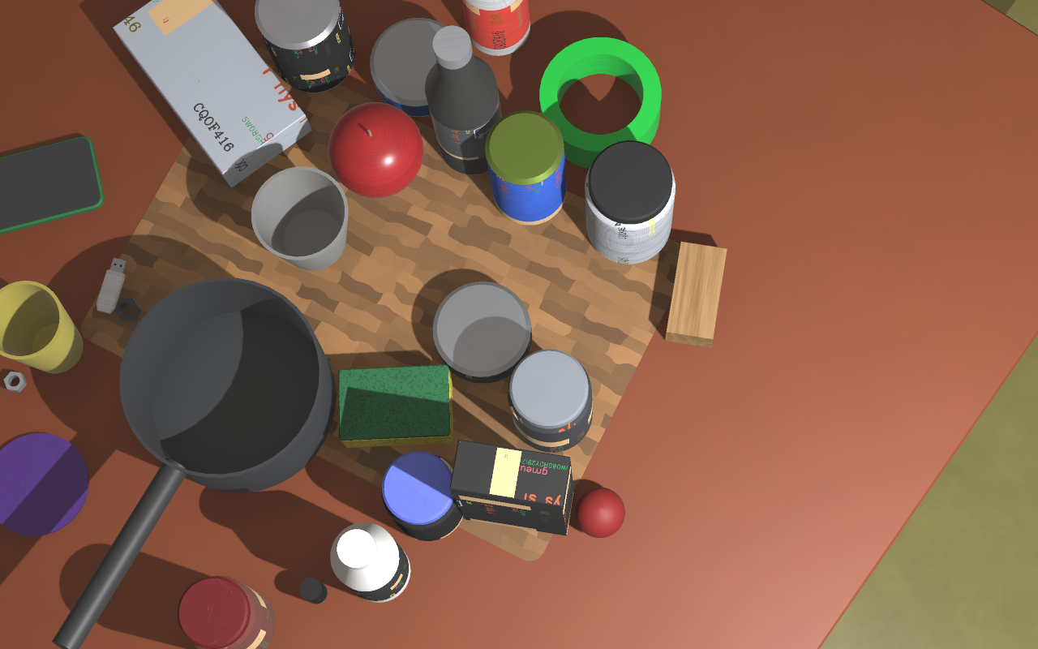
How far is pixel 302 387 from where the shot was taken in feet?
5.35

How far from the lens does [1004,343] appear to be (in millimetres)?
1617

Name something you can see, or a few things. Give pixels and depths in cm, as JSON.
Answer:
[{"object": "can", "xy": [405, 64], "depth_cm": 166.8}, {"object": "cup", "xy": [302, 217], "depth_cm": 167.0}]

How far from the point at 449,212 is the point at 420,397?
182mm

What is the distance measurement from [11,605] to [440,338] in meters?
0.43

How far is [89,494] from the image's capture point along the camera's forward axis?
162.1cm

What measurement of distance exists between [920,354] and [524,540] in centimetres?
38.0

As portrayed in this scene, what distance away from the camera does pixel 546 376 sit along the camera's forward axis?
1513 mm

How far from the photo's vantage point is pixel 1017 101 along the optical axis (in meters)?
1.67

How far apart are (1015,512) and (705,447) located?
820 mm

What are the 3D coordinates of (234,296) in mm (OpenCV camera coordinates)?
(-245, -24, 1607)

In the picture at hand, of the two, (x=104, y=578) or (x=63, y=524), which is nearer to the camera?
(x=104, y=578)

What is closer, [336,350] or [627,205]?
[627,205]

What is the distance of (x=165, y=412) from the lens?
1632mm

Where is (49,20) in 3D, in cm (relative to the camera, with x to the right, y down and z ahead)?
(-43.6, -28.2, 173.3)

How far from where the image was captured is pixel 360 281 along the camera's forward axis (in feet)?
5.44

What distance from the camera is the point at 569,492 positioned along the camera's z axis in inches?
59.91
